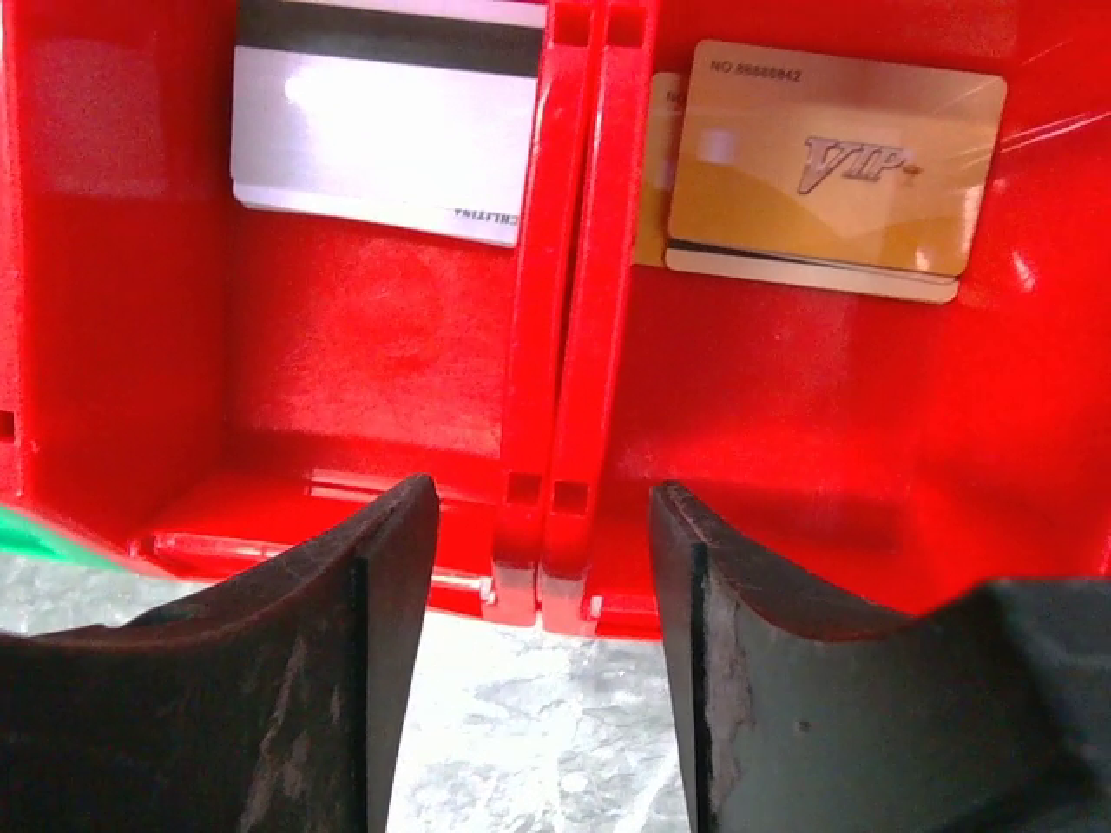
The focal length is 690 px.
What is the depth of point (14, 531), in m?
0.163
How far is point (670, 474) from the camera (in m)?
0.216
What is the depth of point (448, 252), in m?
0.204
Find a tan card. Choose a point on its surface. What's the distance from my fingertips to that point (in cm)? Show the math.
Where the fingertips would meet: pixel (554, 488), depth ≈ 14.9 cm
Tan card: pixel (820, 160), depth ≈ 19.6 cm
Forward = object depth − fingertip depth = 19.6 − 14.9 = 4.7 cm
Right of the fingertips ≈ 7.6 cm
Down from the fingertips ≈ -8.9 cm
Total distance = √(forward² + right² + down²) = √(4.7² + 7.6² + (-8.9)²) = 12.6 cm
